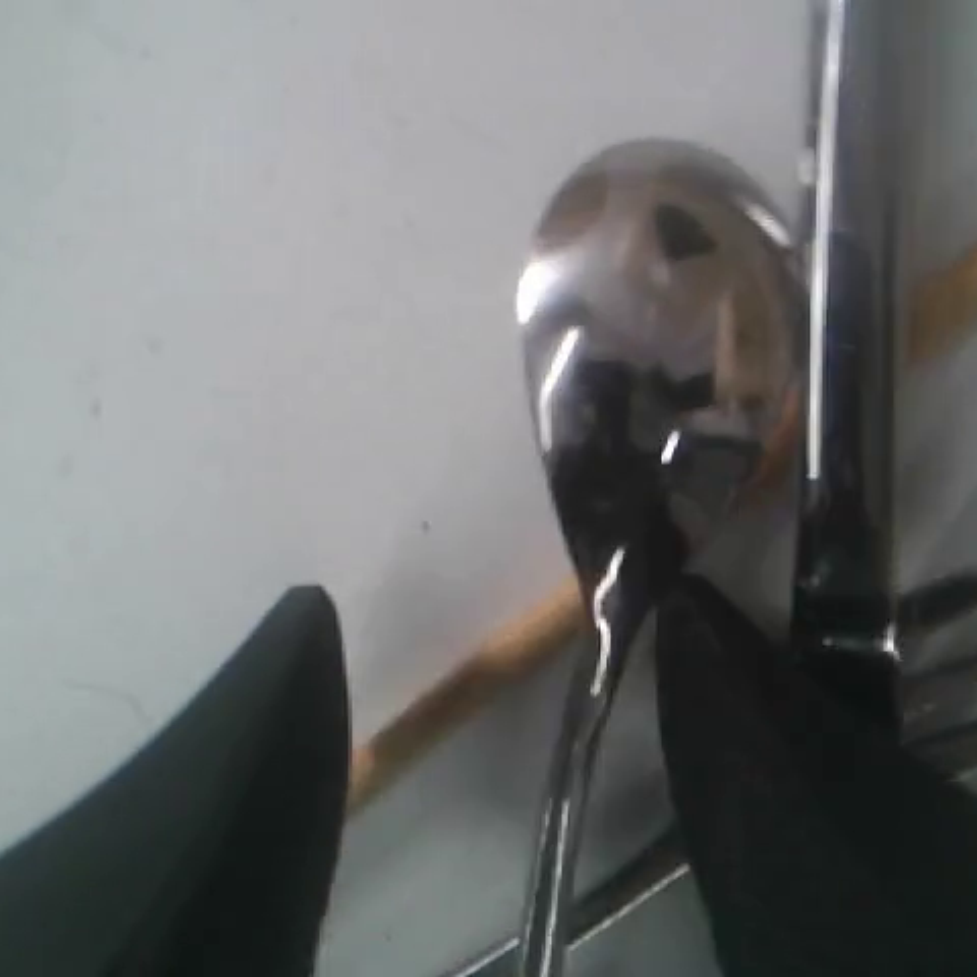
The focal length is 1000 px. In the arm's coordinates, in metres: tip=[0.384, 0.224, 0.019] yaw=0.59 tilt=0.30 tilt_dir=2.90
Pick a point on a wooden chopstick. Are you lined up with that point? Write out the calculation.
Wooden chopstick: at (481, 682)
Going straight down, the gripper lands at: (487, 681)
Offset right in the picture ≈ -0.001 m
Offset up in the picture ≈ -0.001 m
Picture right, in the arm's axes = (cos(yaw), sin(yaw)) = (cos(0.59), sin(0.59)) = (0.831, 0.556)
Picture up, in the arm's axes = (-sin(yaw), cos(yaw)) = (-0.556, 0.831)
Move = offset right · picture right + offset up · picture up = -0.001 · (0.831, 0.556) + (-0.001) · (-0.556, 0.831) = (0.000, -0.001) m
New position = tip + move = (0.384, 0.224) + (0.000, -0.001) = (0.384, 0.223) m
Distance to move = √(0.000² + (-0.001)²) = 0.001 m
Lined up (within 0.02 m)? 0.001 < 0.02, so yes
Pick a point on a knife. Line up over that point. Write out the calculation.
Knife: at (847, 306)
Going straight down, the gripper lands at: (487, 681)
Offset right in the picture ≈ 0.040 m
Offset up in the picture ≈ 0.049 m
Picture right, in the arm's axes = (cos(yaw), sin(yaw)) = (cos(0.59), sin(0.59)) = (0.831, 0.556)
Picture up, in the arm's axes = (-sin(yaw), cos(yaw)) = (-0.556, 0.831)
Move = offset right · picture right + offset up · picture up = 0.040 · (0.831, 0.556) + 0.049 · (-0.556, 0.831) = (0.006, 0.063) m
New position = tip + move = (0.384, 0.224) + (0.006, 0.063) = (0.390, 0.287) m
Distance to move = √(0.006² + 0.063²) = 0.063 m
Already lined up (within 0.02 m)? 0.063 ≥ 0.02, so no
